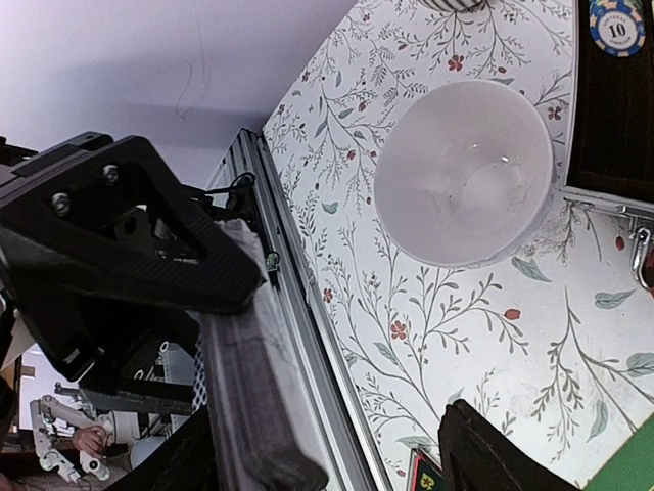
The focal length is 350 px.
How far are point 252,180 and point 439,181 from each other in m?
0.331

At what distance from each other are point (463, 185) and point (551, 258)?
7.7cm

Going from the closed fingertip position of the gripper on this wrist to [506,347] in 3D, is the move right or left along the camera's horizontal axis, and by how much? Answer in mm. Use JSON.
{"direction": "right", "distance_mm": 115}

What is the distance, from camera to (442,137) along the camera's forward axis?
0.721ft

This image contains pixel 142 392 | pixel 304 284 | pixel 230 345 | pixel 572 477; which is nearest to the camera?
pixel 230 345

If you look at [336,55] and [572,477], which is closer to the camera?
[572,477]

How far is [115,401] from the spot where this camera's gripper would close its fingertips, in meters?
0.093

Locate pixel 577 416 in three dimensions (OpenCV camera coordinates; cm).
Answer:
(15.0, 10.4, 15.4)

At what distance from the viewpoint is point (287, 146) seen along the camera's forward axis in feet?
1.488

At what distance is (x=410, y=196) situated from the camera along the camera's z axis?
0.228m

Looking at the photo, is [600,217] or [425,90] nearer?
[600,217]

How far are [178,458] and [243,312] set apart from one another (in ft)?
0.129

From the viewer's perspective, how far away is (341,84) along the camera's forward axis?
39.0cm

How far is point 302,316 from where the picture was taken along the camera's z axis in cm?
36.5

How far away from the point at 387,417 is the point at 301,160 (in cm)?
30.5

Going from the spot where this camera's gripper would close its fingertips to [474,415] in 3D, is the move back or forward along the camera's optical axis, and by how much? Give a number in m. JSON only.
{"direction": "back", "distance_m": 0.017}

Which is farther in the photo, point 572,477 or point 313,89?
point 313,89

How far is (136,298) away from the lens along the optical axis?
80mm

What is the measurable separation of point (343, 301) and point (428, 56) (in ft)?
0.821

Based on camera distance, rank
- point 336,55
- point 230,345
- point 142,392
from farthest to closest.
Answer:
1. point 336,55
2. point 142,392
3. point 230,345

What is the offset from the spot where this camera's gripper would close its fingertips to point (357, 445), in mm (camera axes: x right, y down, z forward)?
(25, 134, 193)

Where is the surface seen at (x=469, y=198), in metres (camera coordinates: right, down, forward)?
(0.096, -0.030, 0.223)

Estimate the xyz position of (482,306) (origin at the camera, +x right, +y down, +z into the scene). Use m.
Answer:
(0.106, 0.043, 0.222)

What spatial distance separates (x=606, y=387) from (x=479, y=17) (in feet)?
1.021

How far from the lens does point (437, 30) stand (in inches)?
11.44

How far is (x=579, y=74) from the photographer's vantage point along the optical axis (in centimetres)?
15.9

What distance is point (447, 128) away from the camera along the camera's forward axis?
0.215m
